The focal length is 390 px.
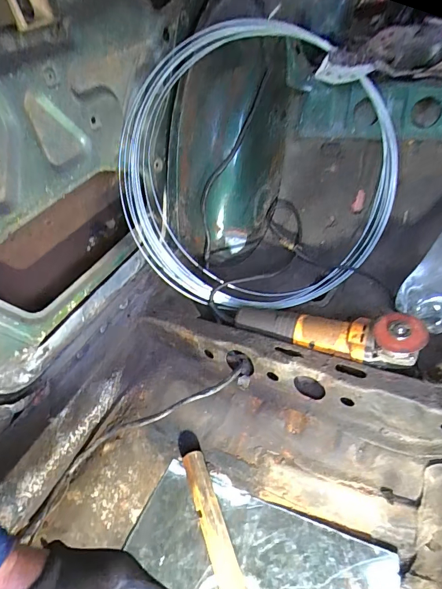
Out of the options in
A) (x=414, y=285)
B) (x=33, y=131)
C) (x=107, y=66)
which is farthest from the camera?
(x=414, y=285)

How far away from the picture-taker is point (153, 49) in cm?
62.4

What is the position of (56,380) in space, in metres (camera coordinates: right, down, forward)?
(-0.244, 0.127, 0.582)

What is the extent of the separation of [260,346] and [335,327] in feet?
0.365

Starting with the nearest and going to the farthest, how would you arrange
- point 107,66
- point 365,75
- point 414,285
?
point 107,66, point 414,285, point 365,75

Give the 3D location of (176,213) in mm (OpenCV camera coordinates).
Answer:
(-88, -158, 769)

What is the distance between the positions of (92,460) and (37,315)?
23.0 centimetres

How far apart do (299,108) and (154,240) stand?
0.395 m

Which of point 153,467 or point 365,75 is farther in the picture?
point 365,75

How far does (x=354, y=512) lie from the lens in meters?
0.506

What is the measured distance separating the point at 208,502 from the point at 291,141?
656 mm

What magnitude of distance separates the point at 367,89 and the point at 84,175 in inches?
19.91

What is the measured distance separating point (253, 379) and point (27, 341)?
0.323 meters

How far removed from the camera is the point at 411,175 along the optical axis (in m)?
0.710

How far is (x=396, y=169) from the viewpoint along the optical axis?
719 millimetres

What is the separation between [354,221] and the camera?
0.754m

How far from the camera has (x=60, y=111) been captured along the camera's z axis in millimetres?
502

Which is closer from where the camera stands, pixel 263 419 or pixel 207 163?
pixel 263 419

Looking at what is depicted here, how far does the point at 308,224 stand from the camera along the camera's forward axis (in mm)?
780

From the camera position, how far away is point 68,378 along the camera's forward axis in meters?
0.591

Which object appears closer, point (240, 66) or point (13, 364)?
point (13, 364)

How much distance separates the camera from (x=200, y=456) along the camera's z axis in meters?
0.565

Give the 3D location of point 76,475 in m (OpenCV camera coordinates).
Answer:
(-0.209, 0.261, 0.566)
